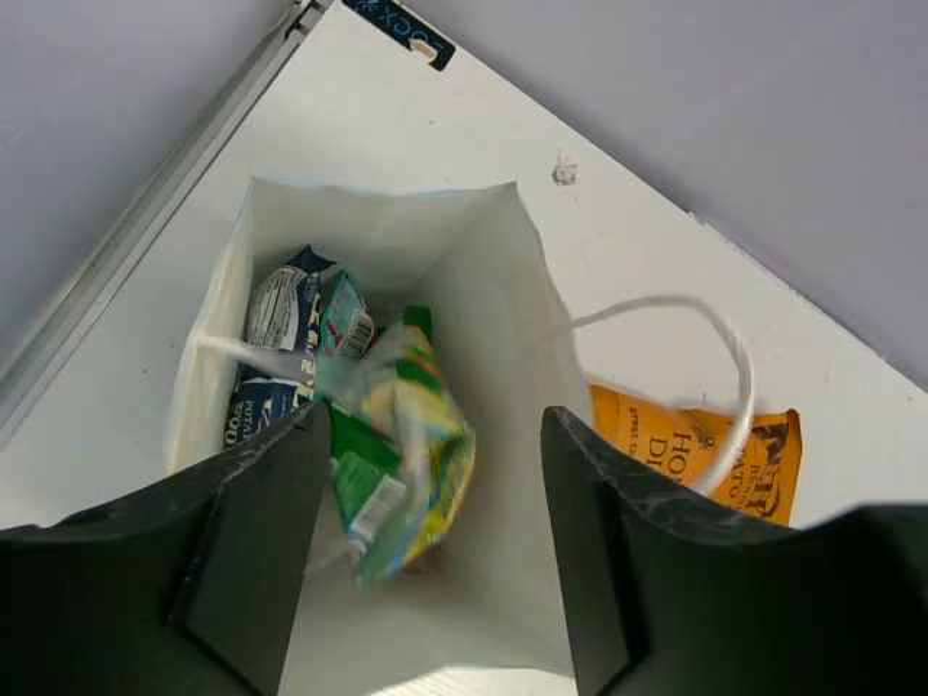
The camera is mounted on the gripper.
the packet at pixel (674,441) left/right of gripper: Right.
fingertip plane to the packet at pixel (674,441): 17.5 cm.
